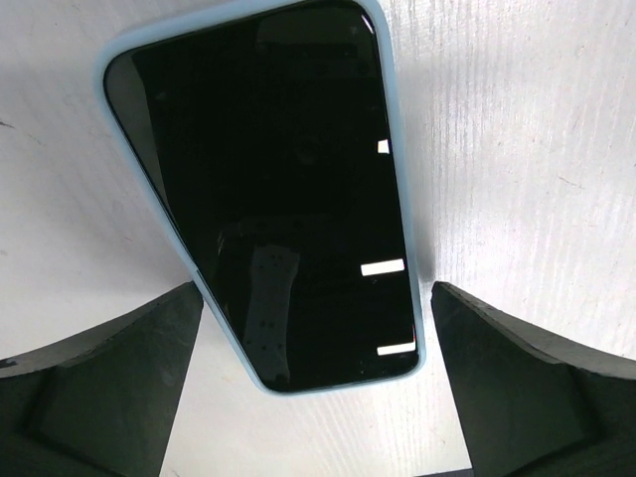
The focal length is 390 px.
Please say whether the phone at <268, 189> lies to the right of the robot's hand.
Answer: No
